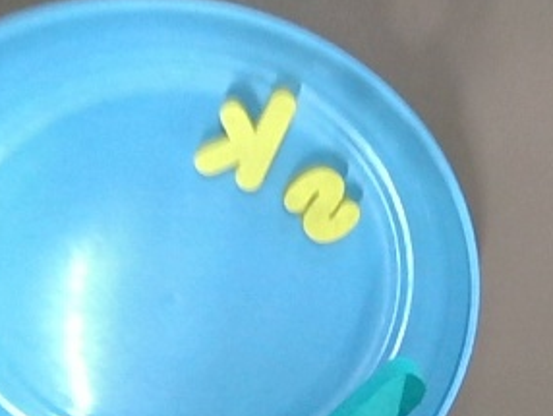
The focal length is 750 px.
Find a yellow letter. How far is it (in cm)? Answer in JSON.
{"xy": [250, 144], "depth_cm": 23.1}
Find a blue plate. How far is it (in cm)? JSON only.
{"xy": [57, 322], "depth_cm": 24.0}
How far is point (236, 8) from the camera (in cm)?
20.7
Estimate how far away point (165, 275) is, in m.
0.243
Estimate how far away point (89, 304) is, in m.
0.241
